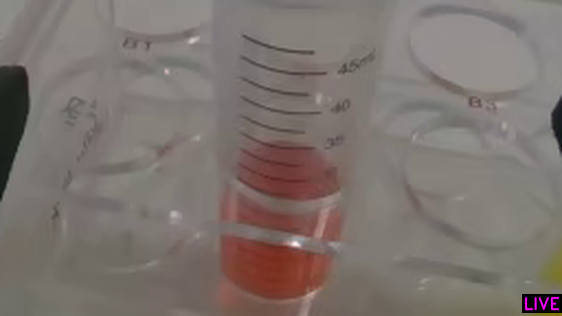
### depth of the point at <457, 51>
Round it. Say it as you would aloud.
Twenty-five centimetres

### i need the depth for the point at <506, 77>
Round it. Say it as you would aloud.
Twenty-five centimetres

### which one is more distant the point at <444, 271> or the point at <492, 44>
The point at <492, 44>

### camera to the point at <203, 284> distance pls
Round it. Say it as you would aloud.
Twenty centimetres

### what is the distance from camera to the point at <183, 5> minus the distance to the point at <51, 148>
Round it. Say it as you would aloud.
Five centimetres

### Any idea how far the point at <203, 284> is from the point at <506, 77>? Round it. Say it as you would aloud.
Thirteen centimetres

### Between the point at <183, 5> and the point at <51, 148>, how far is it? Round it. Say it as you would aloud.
Eight centimetres

